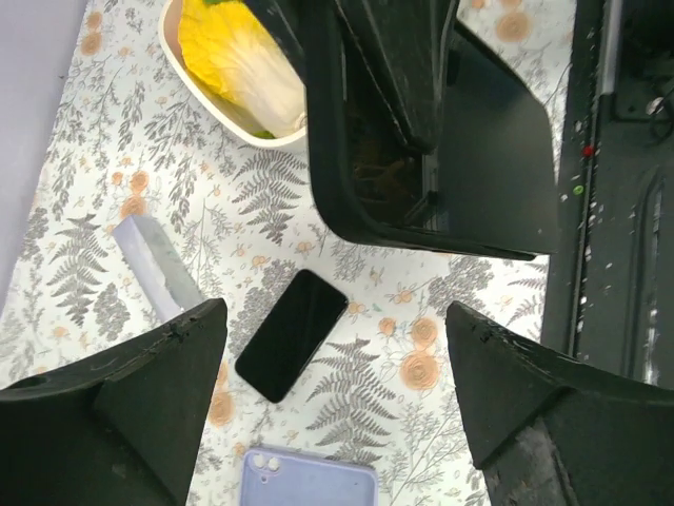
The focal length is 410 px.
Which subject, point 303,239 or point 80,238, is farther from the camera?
point 80,238

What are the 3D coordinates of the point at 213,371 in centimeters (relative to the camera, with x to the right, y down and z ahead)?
(-4.1, 3.8, 13.4)

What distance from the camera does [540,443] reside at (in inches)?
3.10

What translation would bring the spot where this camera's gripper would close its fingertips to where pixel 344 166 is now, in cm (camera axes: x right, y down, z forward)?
(0.3, -3.9, -6.1)

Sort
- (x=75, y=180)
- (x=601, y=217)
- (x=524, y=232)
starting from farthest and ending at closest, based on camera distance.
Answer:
(x=75, y=180) > (x=601, y=217) > (x=524, y=232)

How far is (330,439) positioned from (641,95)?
48.8 cm

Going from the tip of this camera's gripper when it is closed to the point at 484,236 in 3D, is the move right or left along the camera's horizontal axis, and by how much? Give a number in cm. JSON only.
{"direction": "right", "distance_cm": 5.2}

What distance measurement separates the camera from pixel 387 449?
43.1 cm

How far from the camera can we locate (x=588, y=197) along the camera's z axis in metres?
0.43

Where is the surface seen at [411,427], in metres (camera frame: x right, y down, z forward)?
(0.076, 0.179, 0.428)

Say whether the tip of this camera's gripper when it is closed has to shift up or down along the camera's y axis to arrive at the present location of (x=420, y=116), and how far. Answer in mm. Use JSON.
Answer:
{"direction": "up", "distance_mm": 54}

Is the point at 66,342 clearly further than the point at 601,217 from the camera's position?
Yes

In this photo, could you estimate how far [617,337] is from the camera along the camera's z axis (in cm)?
39.6

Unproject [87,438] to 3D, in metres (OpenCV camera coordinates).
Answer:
(-0.042, 0.030, 0.067)

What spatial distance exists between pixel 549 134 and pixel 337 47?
141 mm

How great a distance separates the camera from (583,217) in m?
0.42

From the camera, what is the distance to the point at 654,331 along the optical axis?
1.274 ft

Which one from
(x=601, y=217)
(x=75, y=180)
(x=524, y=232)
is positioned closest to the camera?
(x=524, y=232)

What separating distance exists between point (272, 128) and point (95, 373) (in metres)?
0.40

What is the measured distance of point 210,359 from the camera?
0.13 metres

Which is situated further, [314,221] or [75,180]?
[75,180]

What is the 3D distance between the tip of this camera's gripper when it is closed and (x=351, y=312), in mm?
317

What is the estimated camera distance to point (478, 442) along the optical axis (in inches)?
4.45

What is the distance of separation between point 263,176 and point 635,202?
0.41m

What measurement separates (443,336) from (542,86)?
0.979 ft

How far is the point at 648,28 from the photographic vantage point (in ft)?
1.36

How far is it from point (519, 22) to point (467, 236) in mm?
467
